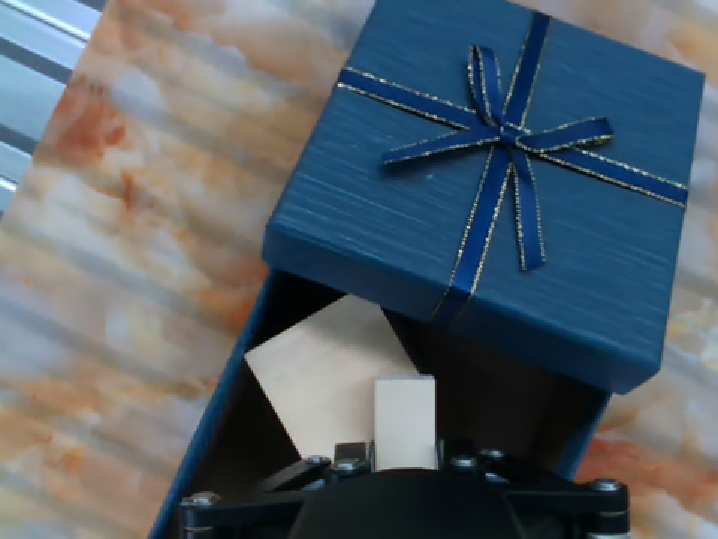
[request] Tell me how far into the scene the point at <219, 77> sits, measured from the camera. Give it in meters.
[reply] Approx. 0.345 meters.
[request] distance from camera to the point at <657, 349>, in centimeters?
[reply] Approx. 23.9 centimeters.
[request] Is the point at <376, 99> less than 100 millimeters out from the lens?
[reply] No.
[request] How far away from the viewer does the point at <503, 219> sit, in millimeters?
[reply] Approx. 256 millimeters.
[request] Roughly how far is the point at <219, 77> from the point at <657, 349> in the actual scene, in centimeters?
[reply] Approx. 24.2 centimeters.
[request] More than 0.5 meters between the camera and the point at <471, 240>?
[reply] No.
